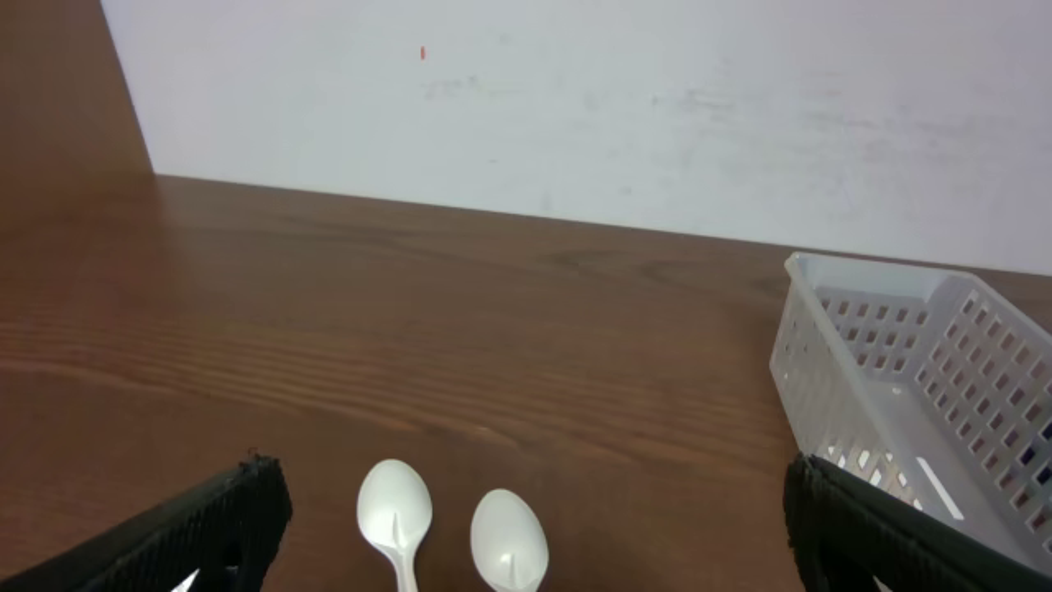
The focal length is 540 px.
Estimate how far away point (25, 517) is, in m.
0.266
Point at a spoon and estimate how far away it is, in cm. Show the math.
Position in the image: (392, 495)
Opposite edges: (357, 517), (426, 531)
Apparent span = sqrt((426 - 357)**2 + (531 - 517)**2) = 70 px
Physical span ~ 3.7 cm
Distance = focal length * physical span / apparent span = 540 * 3.7 / 70 = 28.5 cm
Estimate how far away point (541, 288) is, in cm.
49.5
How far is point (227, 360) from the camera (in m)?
0.378
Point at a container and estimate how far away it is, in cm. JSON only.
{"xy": [911, 360], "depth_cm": 39.5}
